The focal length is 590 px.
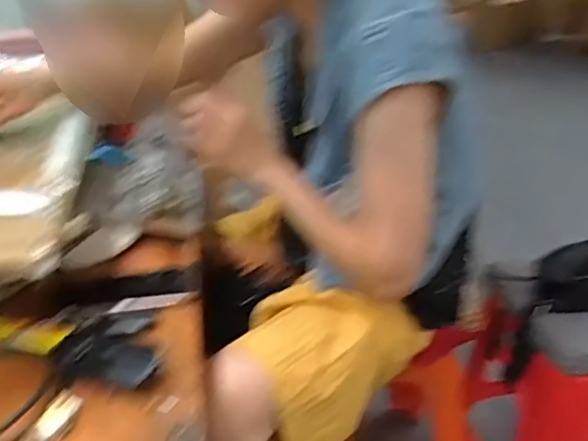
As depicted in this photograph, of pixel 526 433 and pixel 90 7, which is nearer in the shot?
pixel 526 433

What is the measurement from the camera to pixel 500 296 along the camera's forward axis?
96.7cm

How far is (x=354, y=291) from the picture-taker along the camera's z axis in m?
0.81

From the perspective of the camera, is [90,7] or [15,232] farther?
[90,7]

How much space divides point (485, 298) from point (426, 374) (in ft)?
0.59

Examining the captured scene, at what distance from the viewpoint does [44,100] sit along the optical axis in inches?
31.81

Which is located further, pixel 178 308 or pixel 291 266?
pixel 291 266

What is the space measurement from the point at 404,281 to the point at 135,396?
419 millimetres

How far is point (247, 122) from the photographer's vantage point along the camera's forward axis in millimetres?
754

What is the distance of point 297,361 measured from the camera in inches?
27.74

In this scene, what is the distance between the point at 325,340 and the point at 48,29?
3.935 feet

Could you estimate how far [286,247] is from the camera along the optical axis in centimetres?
100.9

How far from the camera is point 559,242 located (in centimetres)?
209.8

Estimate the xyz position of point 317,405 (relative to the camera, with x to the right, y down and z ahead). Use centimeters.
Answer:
(3.0, 23.8, 72.4)

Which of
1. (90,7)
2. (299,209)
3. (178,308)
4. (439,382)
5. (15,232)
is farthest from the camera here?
(90,7)

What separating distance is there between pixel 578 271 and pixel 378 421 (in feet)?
2.21

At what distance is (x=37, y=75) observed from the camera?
0.80 meters

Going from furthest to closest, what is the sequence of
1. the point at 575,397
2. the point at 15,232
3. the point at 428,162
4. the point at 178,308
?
the point at 575,397 → the point at 428,162 → the point at 178,308 → the point at 15,232

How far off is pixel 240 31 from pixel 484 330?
2.033 ft

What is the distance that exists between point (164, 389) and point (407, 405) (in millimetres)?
1008

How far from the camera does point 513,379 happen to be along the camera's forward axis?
0.97m

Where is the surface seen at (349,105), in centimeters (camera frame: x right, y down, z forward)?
(6.1, -12.3, 68.1)

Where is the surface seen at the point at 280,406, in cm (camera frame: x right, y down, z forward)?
(-1.7, 22.6, 68.2)
